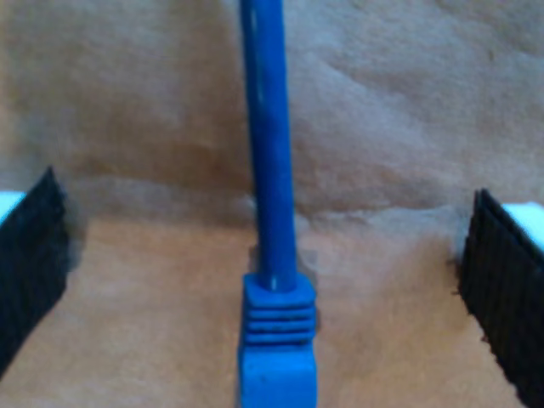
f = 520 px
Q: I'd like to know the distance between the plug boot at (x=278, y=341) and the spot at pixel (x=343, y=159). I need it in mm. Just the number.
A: 33
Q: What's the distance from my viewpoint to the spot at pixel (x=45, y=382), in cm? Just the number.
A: 10.2
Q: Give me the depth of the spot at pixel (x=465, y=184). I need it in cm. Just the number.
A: 9.6
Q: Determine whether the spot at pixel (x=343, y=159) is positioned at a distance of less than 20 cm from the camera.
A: Yes
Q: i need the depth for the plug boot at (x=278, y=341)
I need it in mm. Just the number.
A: 89
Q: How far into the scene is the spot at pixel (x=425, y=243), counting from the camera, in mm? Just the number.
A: 98
